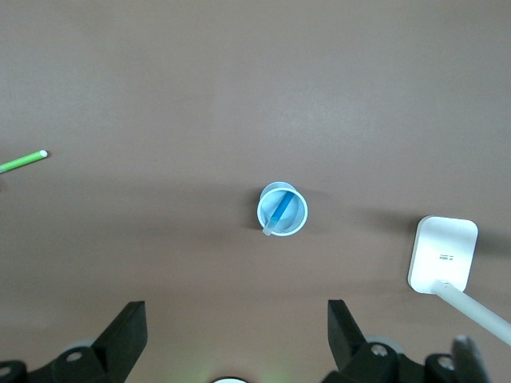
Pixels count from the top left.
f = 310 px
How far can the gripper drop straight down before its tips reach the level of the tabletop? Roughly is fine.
49 cm
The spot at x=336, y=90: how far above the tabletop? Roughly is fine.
0 cm
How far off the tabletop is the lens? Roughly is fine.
64 cm
